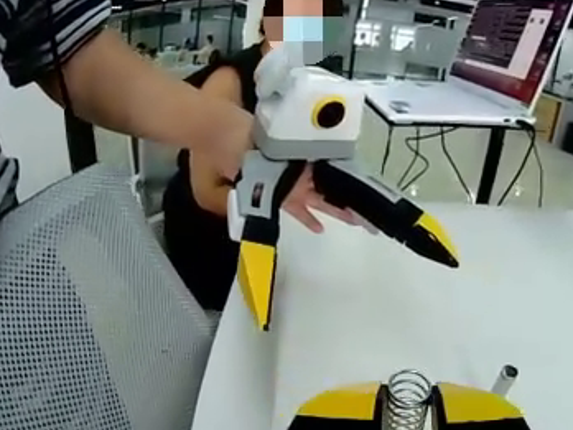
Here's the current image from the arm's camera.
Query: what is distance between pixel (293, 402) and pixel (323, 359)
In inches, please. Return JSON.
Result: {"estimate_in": 2.0}
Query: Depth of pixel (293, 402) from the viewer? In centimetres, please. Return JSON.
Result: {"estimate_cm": 23.8}
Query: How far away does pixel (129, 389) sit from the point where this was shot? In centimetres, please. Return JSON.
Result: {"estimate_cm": 20.8}
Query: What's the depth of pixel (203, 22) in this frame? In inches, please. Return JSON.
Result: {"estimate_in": 197.4}
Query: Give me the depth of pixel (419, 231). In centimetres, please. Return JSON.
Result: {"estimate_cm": 24.3}
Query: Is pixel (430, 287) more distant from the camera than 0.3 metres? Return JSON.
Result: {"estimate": true}
